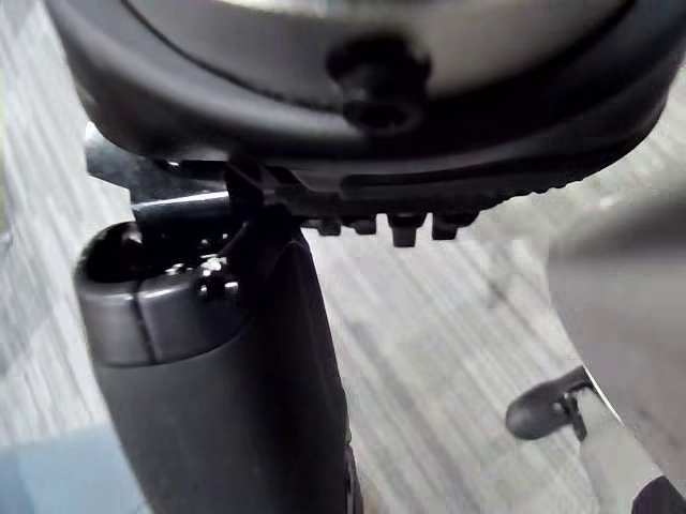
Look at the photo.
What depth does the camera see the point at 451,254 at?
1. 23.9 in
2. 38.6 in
1
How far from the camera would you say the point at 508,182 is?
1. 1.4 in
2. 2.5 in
2
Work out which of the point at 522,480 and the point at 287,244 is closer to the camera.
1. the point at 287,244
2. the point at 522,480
1
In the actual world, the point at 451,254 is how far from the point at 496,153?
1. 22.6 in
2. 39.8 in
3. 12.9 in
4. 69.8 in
1
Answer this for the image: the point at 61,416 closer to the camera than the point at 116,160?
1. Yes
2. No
2
